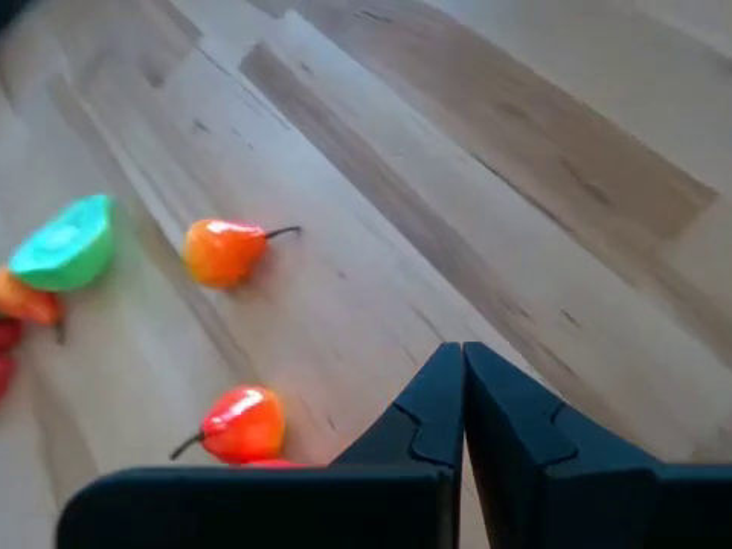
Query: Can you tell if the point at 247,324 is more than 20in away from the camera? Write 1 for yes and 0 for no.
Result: 0
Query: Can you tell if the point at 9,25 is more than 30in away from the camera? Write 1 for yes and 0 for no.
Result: 0
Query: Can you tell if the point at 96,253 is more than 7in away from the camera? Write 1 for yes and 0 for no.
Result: 1
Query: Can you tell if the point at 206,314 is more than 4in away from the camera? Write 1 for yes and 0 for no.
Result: 1
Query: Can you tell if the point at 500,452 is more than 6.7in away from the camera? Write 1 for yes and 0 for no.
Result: 0
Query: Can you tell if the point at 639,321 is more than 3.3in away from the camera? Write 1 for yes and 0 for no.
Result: 1
